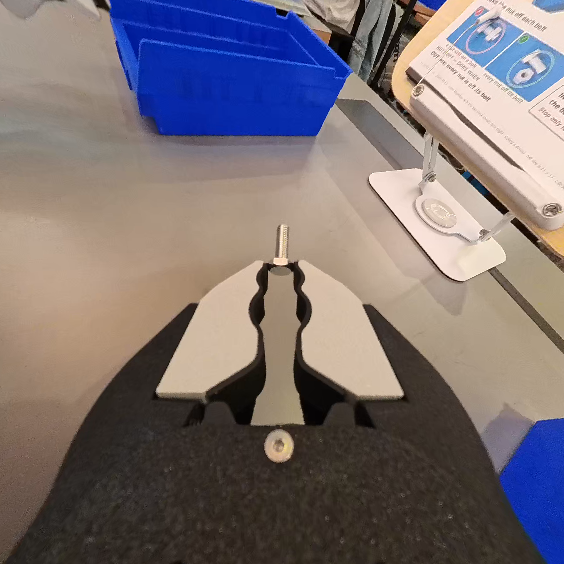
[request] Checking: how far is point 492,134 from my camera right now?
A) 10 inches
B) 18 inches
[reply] A
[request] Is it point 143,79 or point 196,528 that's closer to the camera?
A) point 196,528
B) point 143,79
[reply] A
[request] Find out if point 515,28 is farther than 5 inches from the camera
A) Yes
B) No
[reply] A
